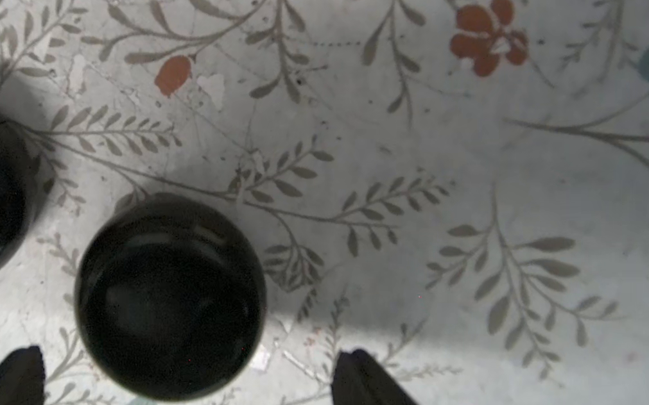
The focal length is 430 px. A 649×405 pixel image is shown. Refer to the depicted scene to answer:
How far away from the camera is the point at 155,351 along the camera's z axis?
10.5 cm

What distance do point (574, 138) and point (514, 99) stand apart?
0.019 metres

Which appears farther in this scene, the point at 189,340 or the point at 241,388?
the point at 241,388

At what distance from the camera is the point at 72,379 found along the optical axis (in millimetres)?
124

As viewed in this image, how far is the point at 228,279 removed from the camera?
4.14 inches

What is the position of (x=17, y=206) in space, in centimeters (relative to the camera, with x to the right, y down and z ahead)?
(-7.4, 0.2, 9.1)

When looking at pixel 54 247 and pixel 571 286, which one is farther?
pixel 571 286

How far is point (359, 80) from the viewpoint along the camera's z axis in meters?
0.117

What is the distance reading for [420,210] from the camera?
13.2 centimetres

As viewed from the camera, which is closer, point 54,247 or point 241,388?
point 54,247

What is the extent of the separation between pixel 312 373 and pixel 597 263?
82mm

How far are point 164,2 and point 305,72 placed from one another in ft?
0.133

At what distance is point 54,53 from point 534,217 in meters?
0.135

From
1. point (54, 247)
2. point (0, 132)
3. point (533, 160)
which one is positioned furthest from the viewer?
point (533, 160)

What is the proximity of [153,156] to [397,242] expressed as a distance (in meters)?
0.071

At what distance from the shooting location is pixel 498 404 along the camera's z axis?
0.155 metres

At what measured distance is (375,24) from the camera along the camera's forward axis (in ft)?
0.373

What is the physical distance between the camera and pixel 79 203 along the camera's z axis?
109 mm

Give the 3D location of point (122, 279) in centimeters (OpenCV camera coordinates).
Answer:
(-4.7, 1.8, 9.7)

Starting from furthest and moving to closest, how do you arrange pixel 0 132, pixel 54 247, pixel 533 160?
1. pixel 533 160
2. pixel 54 247
3. pixel 0 132

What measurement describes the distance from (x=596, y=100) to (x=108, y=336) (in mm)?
135

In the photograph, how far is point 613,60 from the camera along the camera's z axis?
0.131m

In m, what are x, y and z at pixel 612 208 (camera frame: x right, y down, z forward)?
(0.072, -0.001, 0.143)
